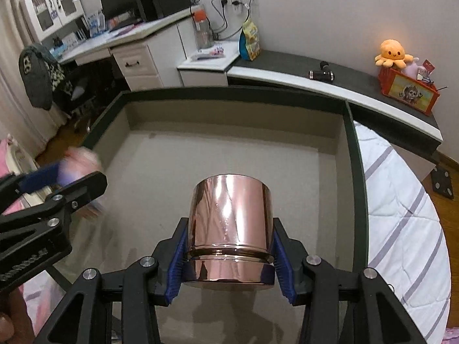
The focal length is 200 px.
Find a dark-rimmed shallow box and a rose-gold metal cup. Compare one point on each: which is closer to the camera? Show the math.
Dark-rimmed shallow box: at (159, 141), depth: about 24.0 cm
Rose-gold metal cup: at (231, 234), depth: about 8.5 cm
Compare the depths: 8.5 < 24.0
Closer to the camera: rose-gold metal cup
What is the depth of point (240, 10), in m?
0.878
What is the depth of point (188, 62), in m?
0.987
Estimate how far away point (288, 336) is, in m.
0.110
